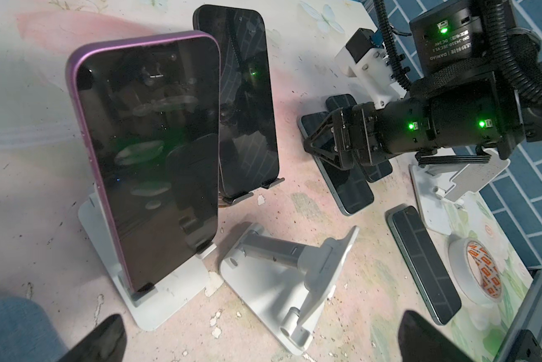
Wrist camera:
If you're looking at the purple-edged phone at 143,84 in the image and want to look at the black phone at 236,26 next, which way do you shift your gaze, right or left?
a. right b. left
a
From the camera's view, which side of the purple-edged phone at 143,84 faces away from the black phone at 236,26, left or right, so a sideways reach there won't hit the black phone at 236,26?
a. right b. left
b
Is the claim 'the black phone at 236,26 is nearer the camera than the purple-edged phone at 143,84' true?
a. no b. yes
a
